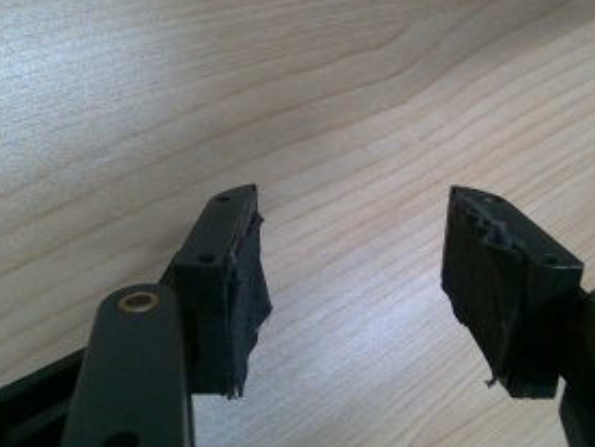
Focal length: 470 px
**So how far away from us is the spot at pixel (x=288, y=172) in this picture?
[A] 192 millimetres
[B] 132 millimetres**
B

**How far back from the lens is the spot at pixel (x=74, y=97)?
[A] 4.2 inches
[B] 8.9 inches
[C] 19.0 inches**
A

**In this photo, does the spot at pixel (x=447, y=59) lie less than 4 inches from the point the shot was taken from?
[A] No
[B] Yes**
A

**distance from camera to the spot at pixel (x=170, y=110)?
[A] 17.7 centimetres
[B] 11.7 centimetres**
B

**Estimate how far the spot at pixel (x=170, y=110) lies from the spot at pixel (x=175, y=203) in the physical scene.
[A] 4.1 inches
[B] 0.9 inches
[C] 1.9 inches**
B

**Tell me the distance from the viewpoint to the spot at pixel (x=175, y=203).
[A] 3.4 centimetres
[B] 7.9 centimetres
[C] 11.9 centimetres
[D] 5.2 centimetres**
C

